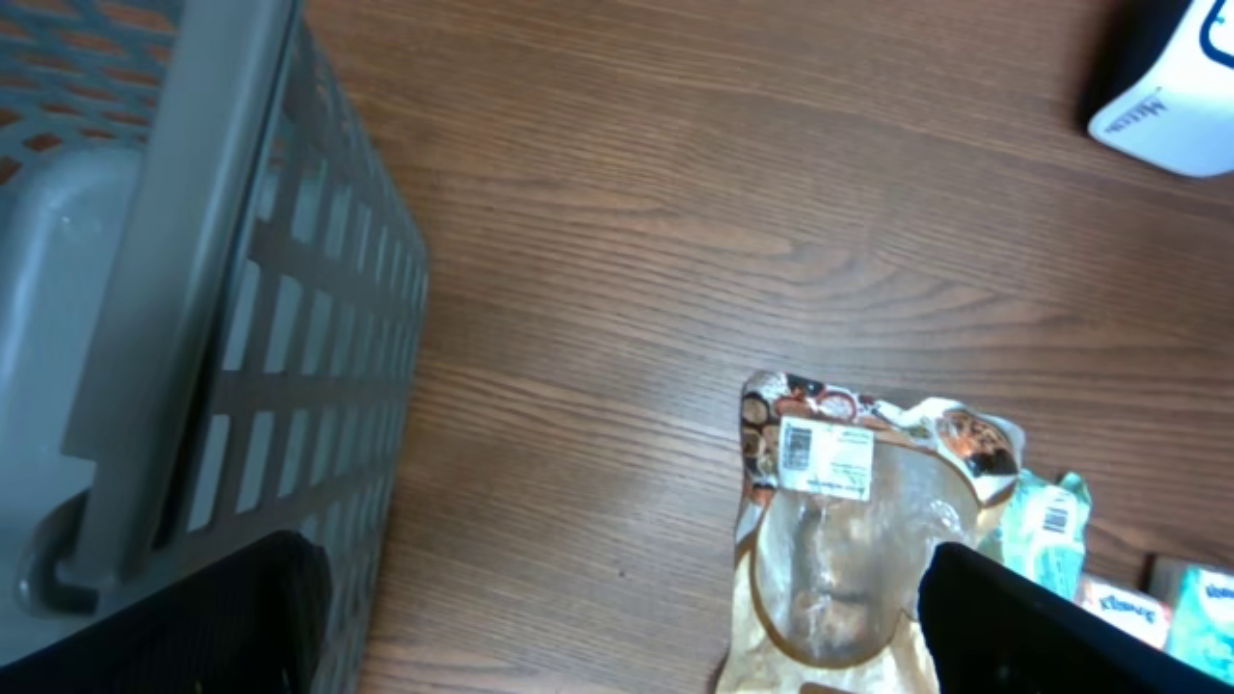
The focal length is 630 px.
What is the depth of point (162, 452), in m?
0.10
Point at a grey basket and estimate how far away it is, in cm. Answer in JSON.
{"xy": [216, 259], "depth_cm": 10.0}
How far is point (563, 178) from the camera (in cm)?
38.8
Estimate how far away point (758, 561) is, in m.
0.36
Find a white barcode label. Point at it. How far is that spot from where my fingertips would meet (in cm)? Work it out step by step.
Where the fingertips would meet: at (613, 570), depth ~ 9.5 cm
White barcode label: at (824, 461), depth ~ 33.9 cm
Forward = object depth - fingertip depth = 33.9 - 9.5 = 24.4 cm
Right of the fingertips ~ 11.2 cm
Down from the fingertips ~ 2.7 cm
Straight-line distance = sqrt(forward**2 + right**2 + down**2) = sqrt(24.4**2 + 11.2**2 + 2.7**2) = 27.0 cm
